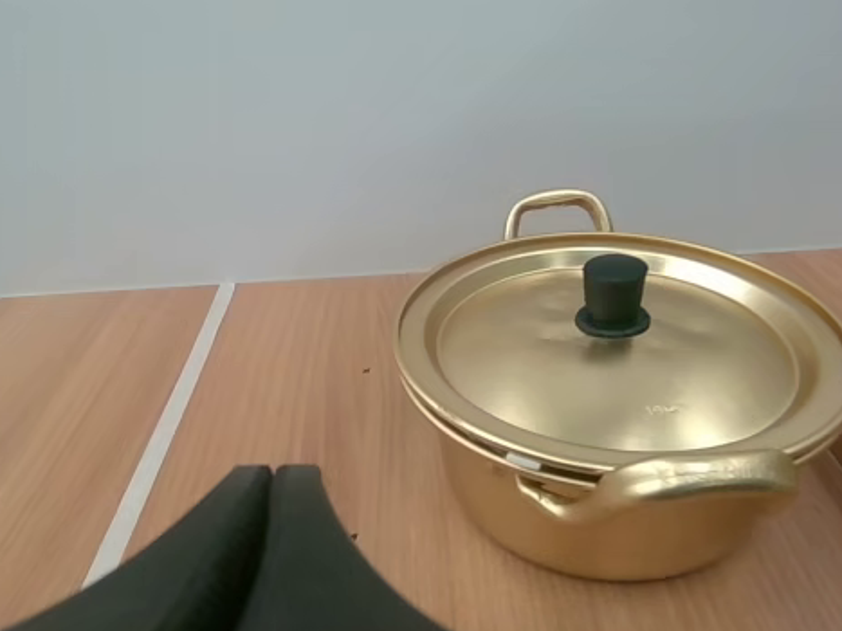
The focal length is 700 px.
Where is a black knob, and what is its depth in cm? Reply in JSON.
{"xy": [613, 296], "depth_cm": 26.1}
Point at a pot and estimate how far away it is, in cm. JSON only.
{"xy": [601, 520], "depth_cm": 21.4}
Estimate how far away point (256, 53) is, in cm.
42.0
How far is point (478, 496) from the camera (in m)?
0.269
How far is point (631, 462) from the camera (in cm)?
21.3
